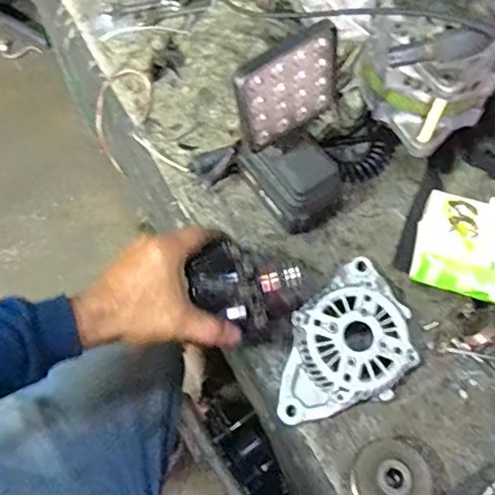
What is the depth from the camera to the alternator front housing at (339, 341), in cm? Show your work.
Edge pixels: (348, 262), (348, 408)
Real span across the line of sight ≈ 14.6 cm
Span in the image = 408 − 262 = 146 px
Focal length ≈ 550 px
Depth = focal length × real span ÷ span in the image = 550 × 14.6 ÷ 146 = 55.0 cm
